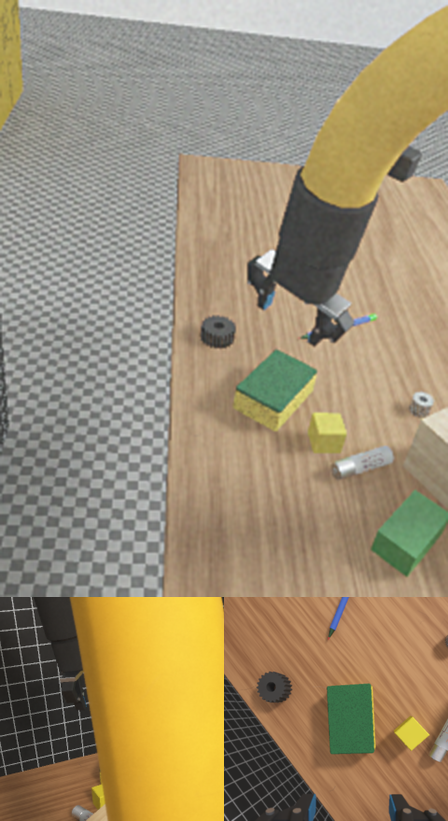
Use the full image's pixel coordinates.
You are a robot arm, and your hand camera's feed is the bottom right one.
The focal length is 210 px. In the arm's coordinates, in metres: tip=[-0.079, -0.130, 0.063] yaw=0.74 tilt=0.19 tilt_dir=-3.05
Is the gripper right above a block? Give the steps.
Block: at (411, 733)
Spot straight below the gripper: (370, 754)
Error right in the picture ≈ 0.052 m
Error up in the picture ≈ 0.035 m
Picture right, in the arm's axes = (cos(yaw), sin(yaw)) = (cos(0.74), sin(0.74)) = (0.738, 0.674)
Picture up, in the arm's axes = (-sin(yaw), cos(yaw)) = (-0.674, 0.738)
Move = error right · picture right + error up · picture up = 0.052 · (0.738, 0.674) + 0.035 · (-0.674, 0.738) = (0.015, 0.061) m
New position = tip + move = (-0.079, -0.130) + (0.015, 0.061) = (-0.064, -0.069) m
Distance to move = √(0.015² + 0.061²) = 0.063 m
Lined up (within 0.02 m)? 0.063 ≥ 0.02, so no
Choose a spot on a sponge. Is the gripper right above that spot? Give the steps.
Sponge: at (351, 719)
Spot straight below the gripper: (370, 754)
Error right in the picture ≈ -0.022 m
Error up in the picture ≈ 0.050 m
Picture right, in the arm's axes = (cos(yaw), sin(yaw)) = (cos(0.74), sin(0.74)) = (0.738, 0.674)
Picture up, in the arm's axes = (-sin(yaw), cos(yaw)) = (-0.674, 0.738)
Move = error right · picture right + error up · picture up = -0.022 · (0.738, 0.674) + 0.050 · (-0.674, 0.738) = (-0.050, 0.022) m
New position = tip + move = (-0.079, -0.130) + (-0.050, 0.022) = (-0.129, -0.108) m
Distance to move = √((-0.050)² + 0.022²) = 0.055 m
Lined up (within 0.02 m)? 0.055 ≥ 0.02, so no
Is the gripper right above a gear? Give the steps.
Gear: at (269, 686)
Spot straight below the gripper: (370, 754)
Error right in the picture ≈ -0.143 m
Error up in the picture ≈ 0.091 m
Picture right, in the arm's axes = (cos(yaw), sin(yaw)) = (cos(0.74), sin(0.74)) = (0.738, 0.674)
Picture up, in the arm's axes = (-sin(yaw), cos(yaw)) = (-0.674, 0.738)
Move = error right · picture right + error up · picture up = -0.143 · (0.738, 0.674) + 0.091 · (-0.674, 0.738) = (-0.167, -0.029) m
New position = tip + move = (-0.079, -0.130) + (-0.167, -0.029) = (-0.246, -0.159) m
Distance to move = √((-0.167)² + (-0.029)²) = 0.169 m
Lined up (within 0.02 m)? 0.169 ≥ 0.02, so no
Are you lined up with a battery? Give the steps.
Battery: at (447, 736)
Spot straight below the gripper: (370, 754)
Error right in the picture ≈ 0.096 m
Error up in the picture ≈ 0.031 m
Picture right, in the arm's axes = (cos(yaw), sin(yaw)) = (cos(0.74), sin(0.74)) = (0.738, 0.674)
Picture up, in the arm's axes = (-sin(yaw), cos(yaw)) = (-0.674, 0.738)
Move = error right · picture right + error up · picture up = 0.096 · (0.738, 0.674) + 0.031 · (-0.674, 0.738) = (0.050, 0.088) m
New position = tip + move = (-0.079, -0.130) + (0.050, 0.088) = (-0.029, -0.042) m
Distance to move = √(0.050² + 0.088²) = 0.101 m
Lined up (within 0.02 m)? 0.101 ≥ 0.02, so no
